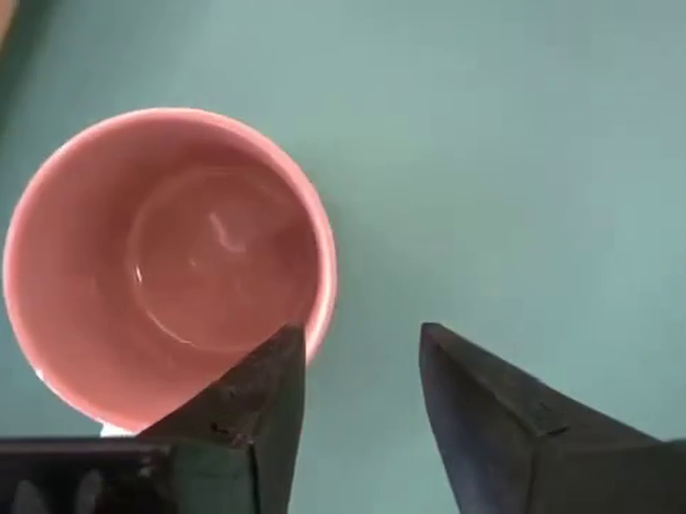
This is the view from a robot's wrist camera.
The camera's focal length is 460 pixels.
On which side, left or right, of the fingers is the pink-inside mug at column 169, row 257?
Left

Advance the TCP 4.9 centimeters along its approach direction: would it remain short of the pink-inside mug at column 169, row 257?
Yes

